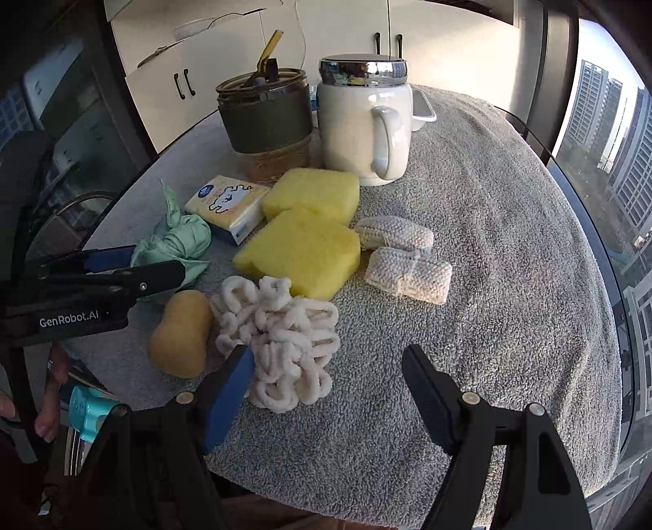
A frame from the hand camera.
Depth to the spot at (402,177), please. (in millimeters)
Roughly 222 mm.
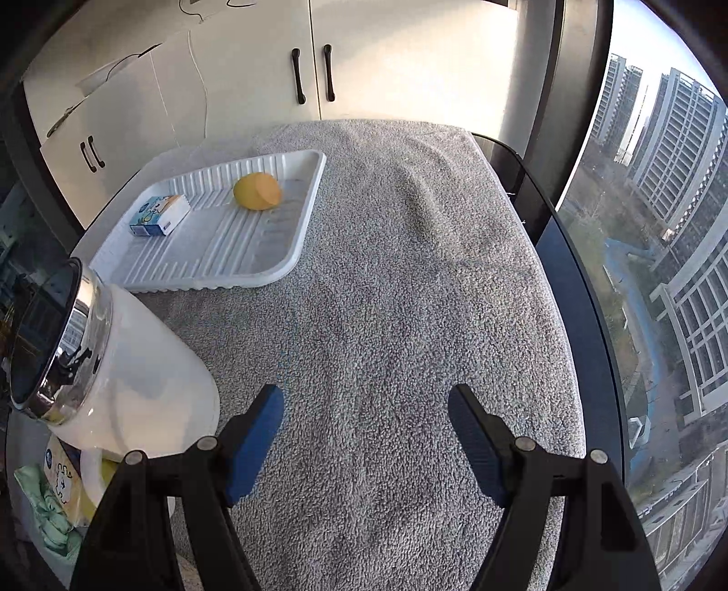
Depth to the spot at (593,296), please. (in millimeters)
Roughly 198 mm.
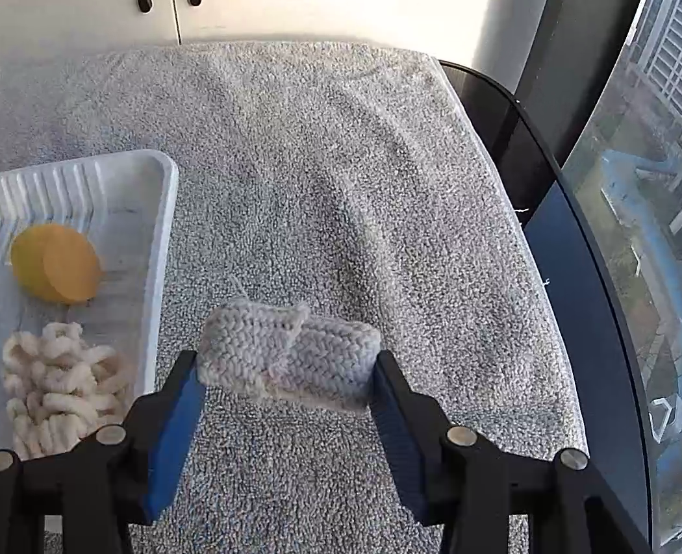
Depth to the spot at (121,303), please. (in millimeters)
Roughly 176 mm.
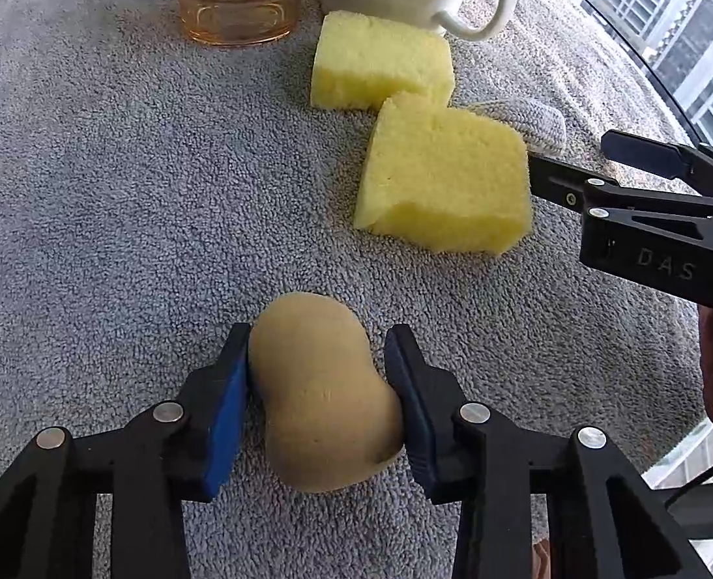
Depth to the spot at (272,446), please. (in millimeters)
Roughly 89 mm.
